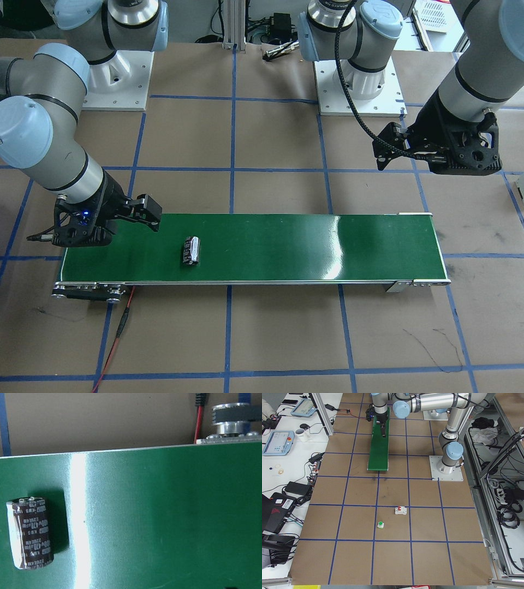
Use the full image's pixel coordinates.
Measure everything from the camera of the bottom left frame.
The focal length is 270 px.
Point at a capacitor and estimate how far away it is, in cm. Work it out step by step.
Pixel: (31, 533)
Opposite edges: (9, 536), (48, 530)
Size in the image = √((48 − 9)² + (536 − 530)²) = 39 px
Real size ≈ 3.0 cm
Depth = focal length × real size / size in the image = 270 × 3.0 / 39 = 20.8 cm
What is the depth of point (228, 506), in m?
0.19
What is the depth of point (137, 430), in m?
0.26
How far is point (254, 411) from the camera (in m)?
0.19
